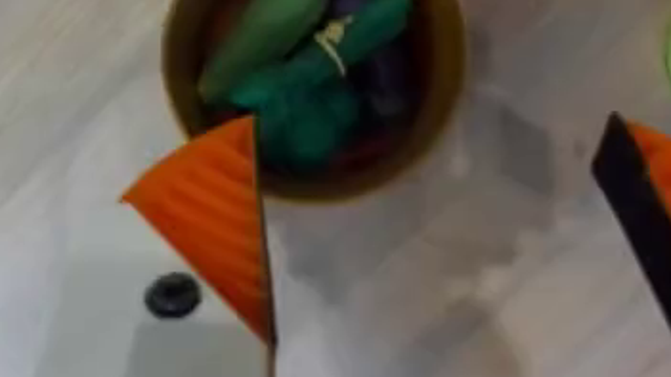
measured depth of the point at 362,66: 35.5 cm
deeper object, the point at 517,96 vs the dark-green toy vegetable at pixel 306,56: the point at 517,96
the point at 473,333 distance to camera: 41.7 cm
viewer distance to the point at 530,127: 40.6 cm
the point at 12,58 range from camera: 39.1 cm
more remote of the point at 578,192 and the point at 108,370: the point at 578,192
